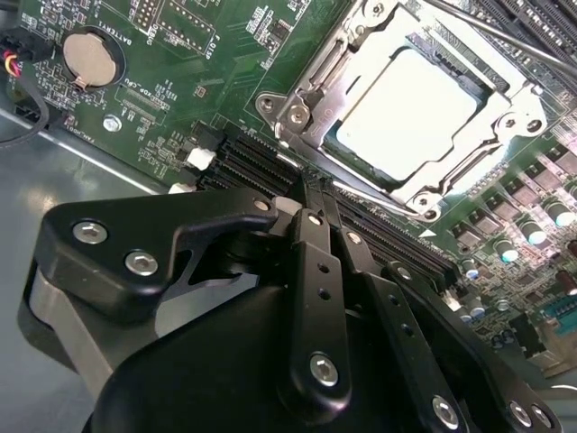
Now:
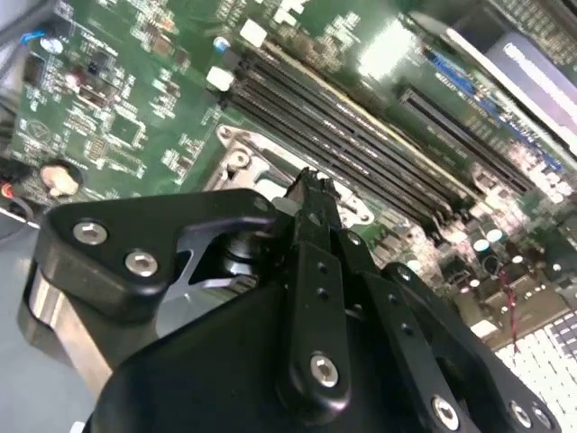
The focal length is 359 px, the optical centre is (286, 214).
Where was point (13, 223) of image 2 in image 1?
[19, 129]
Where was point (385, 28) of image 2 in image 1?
out of view
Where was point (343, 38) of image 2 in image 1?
out of view
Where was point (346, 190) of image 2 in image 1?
[514, 77]
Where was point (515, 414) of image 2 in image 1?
on the gripper
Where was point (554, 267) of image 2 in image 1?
out of view
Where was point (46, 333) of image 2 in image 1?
on the gripper
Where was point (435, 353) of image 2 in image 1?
on the gripper
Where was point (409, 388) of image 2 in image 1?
on the gripper
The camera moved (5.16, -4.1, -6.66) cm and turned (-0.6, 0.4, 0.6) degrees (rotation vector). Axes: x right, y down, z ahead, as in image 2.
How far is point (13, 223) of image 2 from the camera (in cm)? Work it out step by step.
Match in image 1: (19, 129)
Lens distortion: small
Corrected for the turn = (19, 129) rotated by (0.6, -0.4, -0.6) degrees = (14, 127)
Disparity in y = 127 − 223 = -96 px
Pixels from centre = 127 − 214 = -87 px
Depth = (focal length × move down − pixels from centre × move ahead) ÷ disparity = (359 × (-4.1) − (-87) × (-6.66)) ÷ (-96) = (-1471.9 − 579.42) ÷ (-96) = -2051.32 ÷ (-96) = 21.4 cm
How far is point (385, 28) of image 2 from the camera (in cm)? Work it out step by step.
Match in image 1: out of view, so can't triangulate
Depth by eye ≈ 15.2 cm
